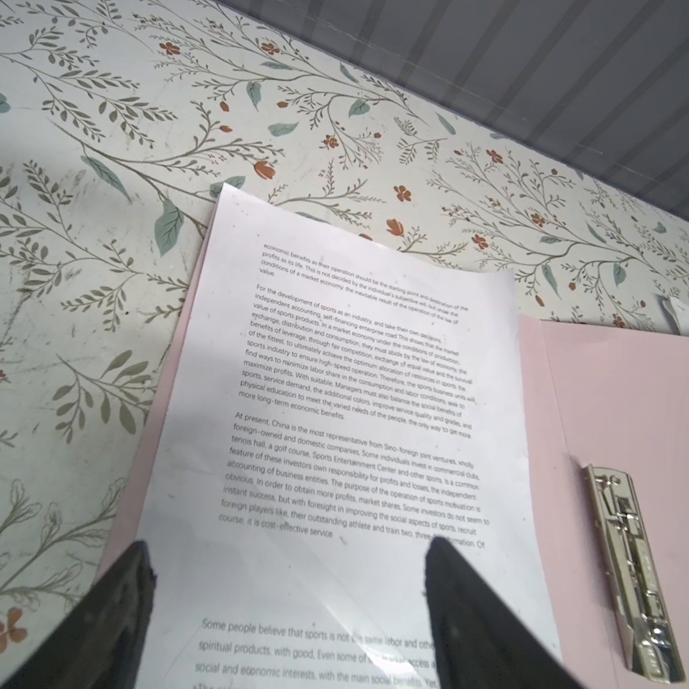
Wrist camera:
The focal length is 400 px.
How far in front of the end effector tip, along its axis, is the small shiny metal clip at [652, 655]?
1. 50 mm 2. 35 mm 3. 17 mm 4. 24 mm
1
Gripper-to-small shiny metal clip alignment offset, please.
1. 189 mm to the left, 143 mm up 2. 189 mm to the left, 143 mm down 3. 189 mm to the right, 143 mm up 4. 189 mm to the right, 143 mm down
4
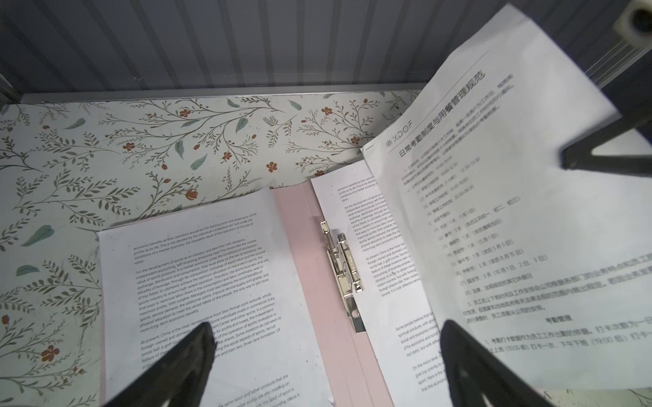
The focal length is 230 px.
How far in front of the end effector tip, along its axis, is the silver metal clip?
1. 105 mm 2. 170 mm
2
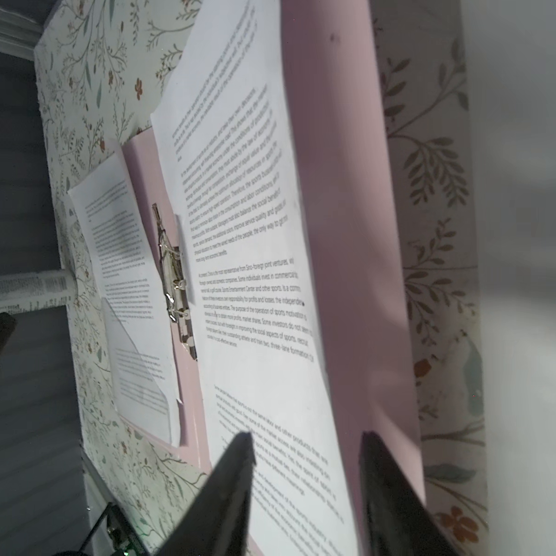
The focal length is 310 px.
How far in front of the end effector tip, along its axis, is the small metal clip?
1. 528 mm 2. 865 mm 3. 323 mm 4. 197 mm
4
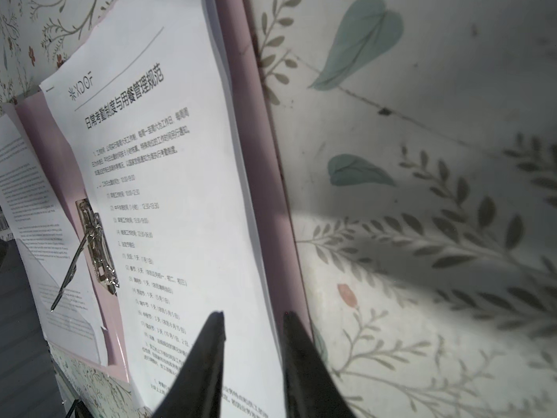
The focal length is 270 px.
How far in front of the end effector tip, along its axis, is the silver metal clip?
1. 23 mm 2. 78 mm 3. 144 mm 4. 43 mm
3
